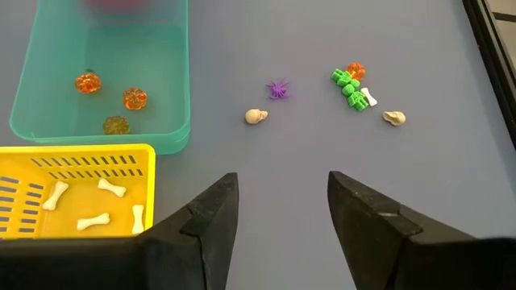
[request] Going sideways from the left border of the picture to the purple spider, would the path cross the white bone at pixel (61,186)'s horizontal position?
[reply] yes
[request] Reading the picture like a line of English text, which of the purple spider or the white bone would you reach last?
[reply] the purple spider
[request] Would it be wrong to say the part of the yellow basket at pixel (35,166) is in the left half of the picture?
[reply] no
